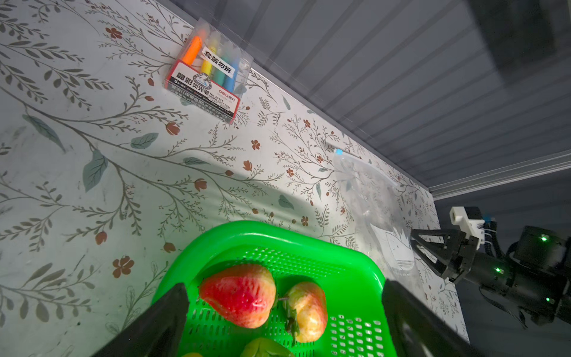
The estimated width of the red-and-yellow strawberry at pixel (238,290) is 5.9 cm.
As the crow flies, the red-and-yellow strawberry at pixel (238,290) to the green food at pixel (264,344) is 5.8 cm.
